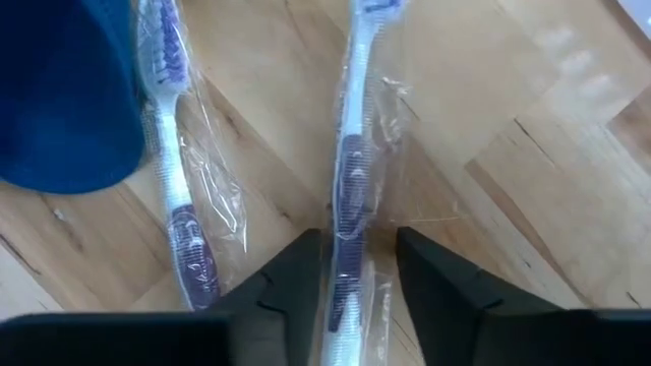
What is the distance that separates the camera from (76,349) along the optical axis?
0.114 feet

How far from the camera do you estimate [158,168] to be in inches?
4.09

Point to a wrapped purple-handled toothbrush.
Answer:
(352, 173)

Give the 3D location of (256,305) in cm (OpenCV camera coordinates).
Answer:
(-1.3, 2.2, 5.8)

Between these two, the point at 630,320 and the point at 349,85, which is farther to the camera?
the point at 349,85

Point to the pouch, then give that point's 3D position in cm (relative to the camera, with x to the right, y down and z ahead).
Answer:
(61, 93), at (-7.8, -2.6, 9.4)

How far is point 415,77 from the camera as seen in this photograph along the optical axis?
107mm

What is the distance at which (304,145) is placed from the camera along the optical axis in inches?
4.18

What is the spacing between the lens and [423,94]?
4.23 inches

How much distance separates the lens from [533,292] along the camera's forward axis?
0.364 ft

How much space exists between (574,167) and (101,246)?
0.158 metres

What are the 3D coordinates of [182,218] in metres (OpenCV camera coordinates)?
(-0.047, 0.011, 0.103)

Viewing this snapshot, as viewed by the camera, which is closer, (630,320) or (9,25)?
(630,320)

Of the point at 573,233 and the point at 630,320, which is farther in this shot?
the point at 573,233

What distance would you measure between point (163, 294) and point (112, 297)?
0.053ft

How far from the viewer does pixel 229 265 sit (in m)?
0.106

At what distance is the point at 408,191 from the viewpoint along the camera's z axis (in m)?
0.108

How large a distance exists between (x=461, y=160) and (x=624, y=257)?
2.62 inches

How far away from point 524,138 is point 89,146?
138mm
